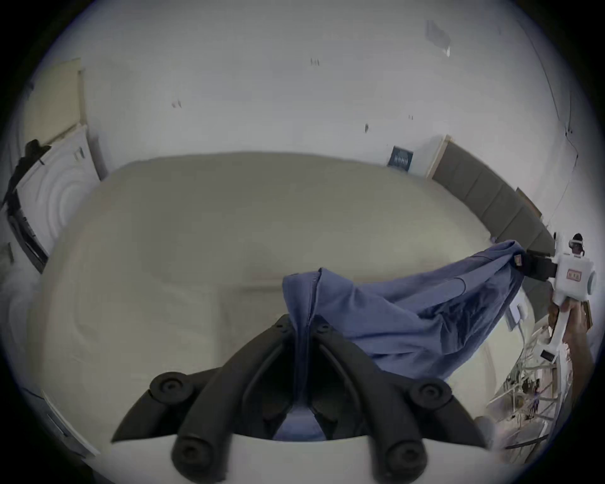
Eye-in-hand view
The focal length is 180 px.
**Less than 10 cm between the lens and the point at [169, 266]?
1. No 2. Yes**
1.

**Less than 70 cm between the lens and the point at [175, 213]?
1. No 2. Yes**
2.

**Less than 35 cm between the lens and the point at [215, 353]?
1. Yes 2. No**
1.

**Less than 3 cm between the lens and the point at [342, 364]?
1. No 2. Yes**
1.

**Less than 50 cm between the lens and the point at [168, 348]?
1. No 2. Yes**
2.

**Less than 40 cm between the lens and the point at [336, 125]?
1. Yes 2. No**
2.

